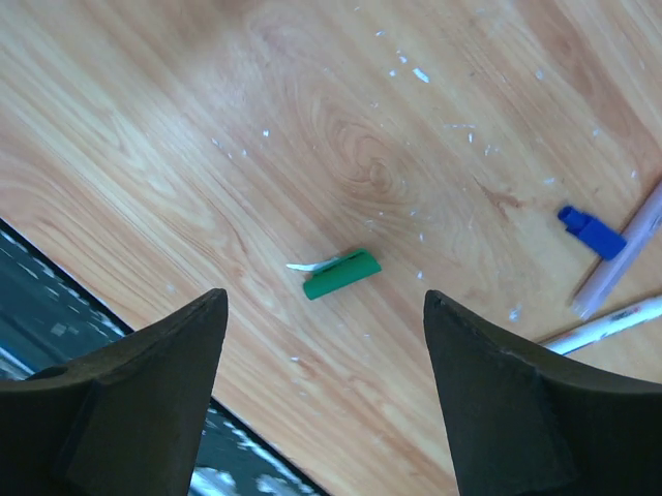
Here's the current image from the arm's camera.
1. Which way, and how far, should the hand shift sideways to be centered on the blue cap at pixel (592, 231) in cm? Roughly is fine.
right 13 cm
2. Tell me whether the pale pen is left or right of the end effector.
right
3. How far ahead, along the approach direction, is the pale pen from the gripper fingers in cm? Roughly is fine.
5 cm
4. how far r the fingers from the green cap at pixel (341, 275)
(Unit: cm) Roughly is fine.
6 cm
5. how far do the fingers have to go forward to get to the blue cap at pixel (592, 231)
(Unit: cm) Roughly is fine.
5 cm
